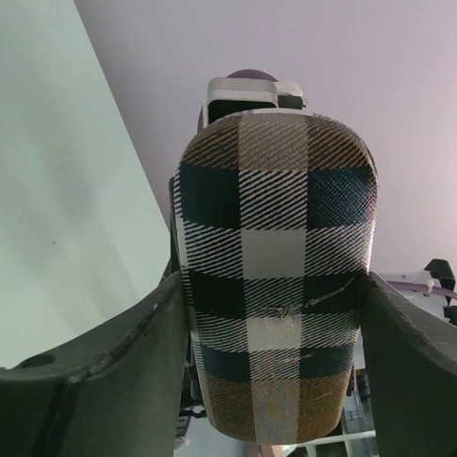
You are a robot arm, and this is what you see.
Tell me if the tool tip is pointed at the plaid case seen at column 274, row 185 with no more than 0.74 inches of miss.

nope

